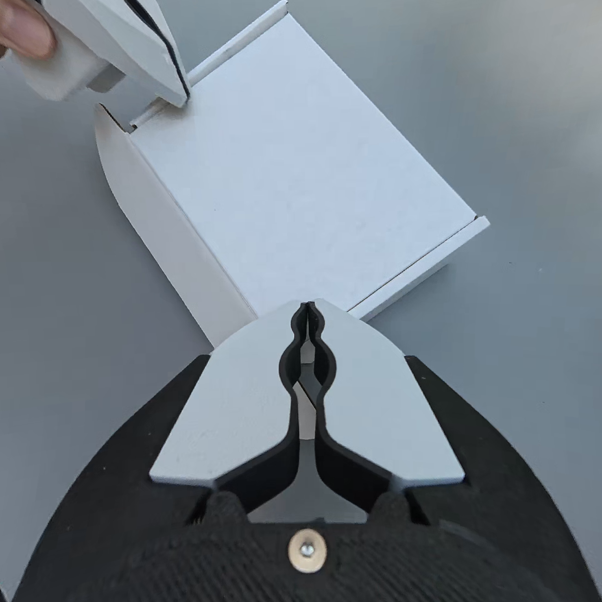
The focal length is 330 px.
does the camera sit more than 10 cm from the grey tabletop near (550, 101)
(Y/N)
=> Y
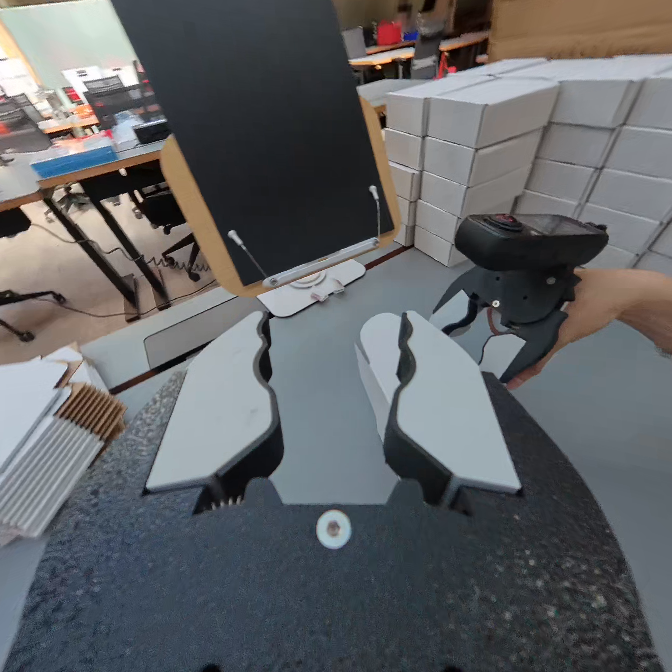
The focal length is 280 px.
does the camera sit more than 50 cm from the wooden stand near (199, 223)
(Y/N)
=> N
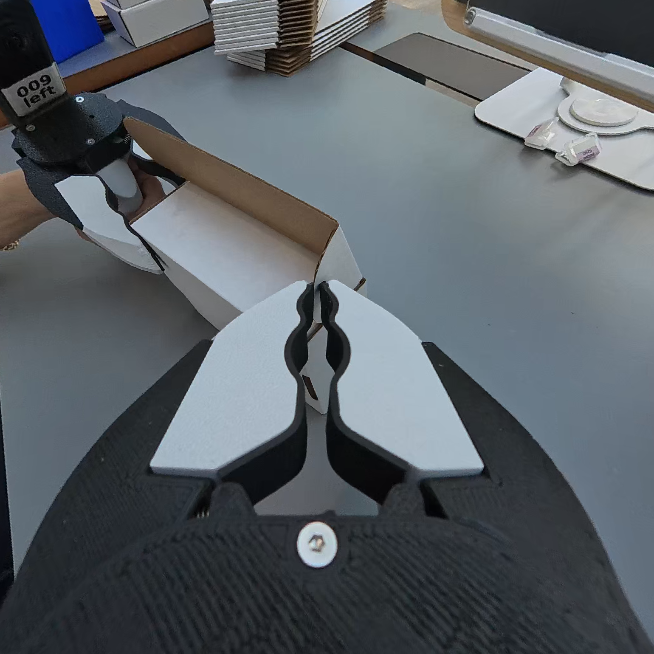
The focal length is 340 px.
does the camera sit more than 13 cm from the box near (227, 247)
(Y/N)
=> Y
